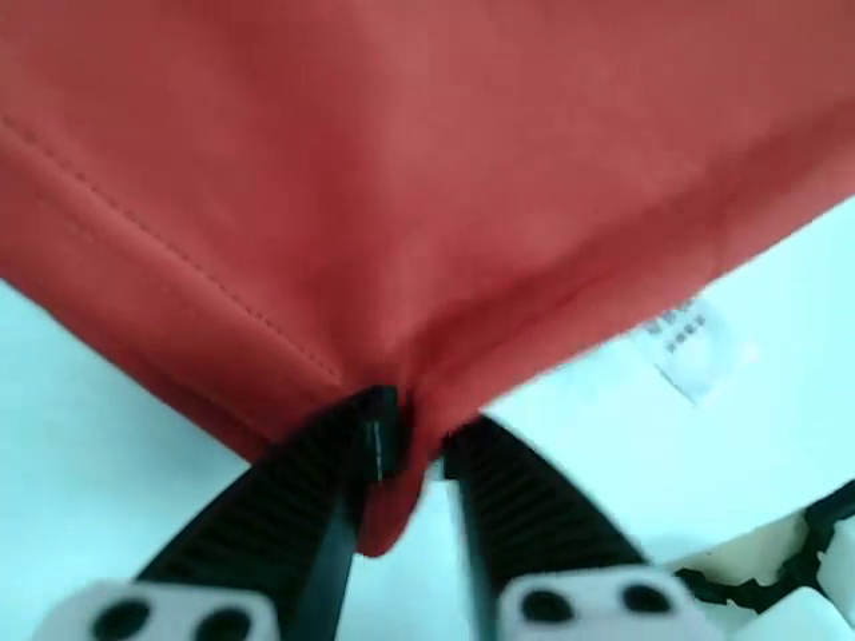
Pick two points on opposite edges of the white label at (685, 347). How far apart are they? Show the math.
Physical size ~ 1.8 cm
Opposite edges: (660, 372), (720, 315)
Size in the image = sqrt((720 - 660)**2 + (372 - 315)**2) = 83 px
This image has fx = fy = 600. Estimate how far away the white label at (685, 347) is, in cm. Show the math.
Distance from the camera = focal length * physical size / size in the image = 600 * 1.8 / 83 = 13.0 cm
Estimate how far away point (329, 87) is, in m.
0.102
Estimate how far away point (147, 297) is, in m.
0.114
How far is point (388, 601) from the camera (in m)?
0.167
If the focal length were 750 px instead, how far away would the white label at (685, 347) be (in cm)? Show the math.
Distance from the camera = focal length * physical size / size in the image = 750 * 1.8 / 83 = 16.3 cm
